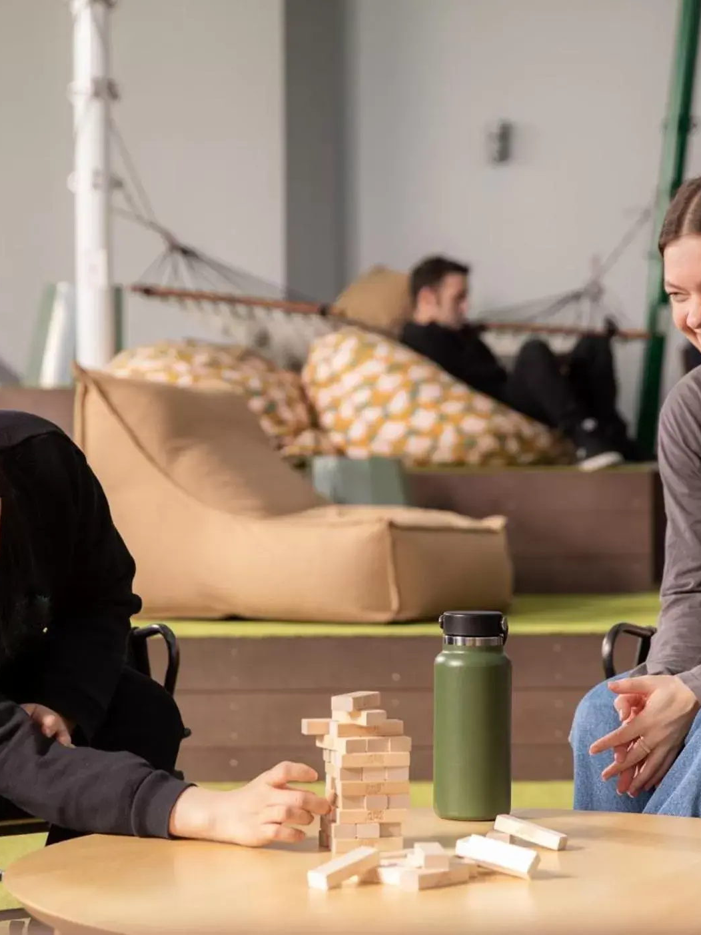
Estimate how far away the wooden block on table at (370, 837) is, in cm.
277.7
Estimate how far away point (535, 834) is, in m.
2.768
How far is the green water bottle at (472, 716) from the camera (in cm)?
288.8
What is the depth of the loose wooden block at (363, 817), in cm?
279.2
